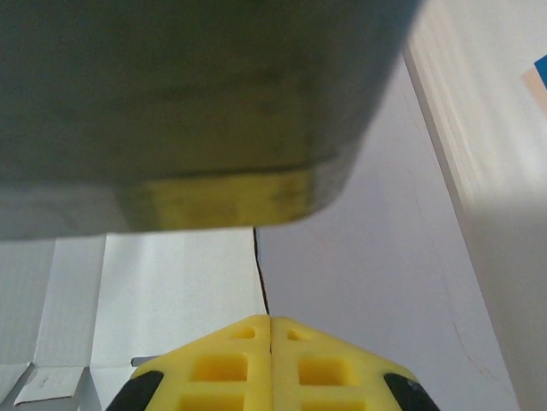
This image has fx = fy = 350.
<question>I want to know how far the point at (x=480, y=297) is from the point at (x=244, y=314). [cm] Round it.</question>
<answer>30 cm</answer>
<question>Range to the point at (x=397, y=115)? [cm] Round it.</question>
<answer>46 cm</answer>
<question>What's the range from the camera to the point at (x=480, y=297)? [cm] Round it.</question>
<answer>40 cm</answer>
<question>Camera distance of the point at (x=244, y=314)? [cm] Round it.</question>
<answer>25 cm</answer>
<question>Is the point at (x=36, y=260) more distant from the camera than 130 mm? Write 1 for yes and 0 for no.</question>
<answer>1</answer>
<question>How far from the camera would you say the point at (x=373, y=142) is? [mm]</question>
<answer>408 mm</answer>
